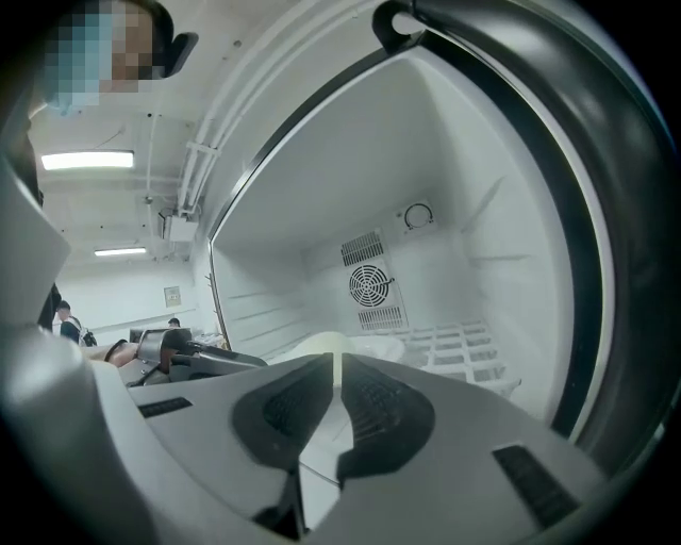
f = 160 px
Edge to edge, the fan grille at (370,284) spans 0.08 metres.
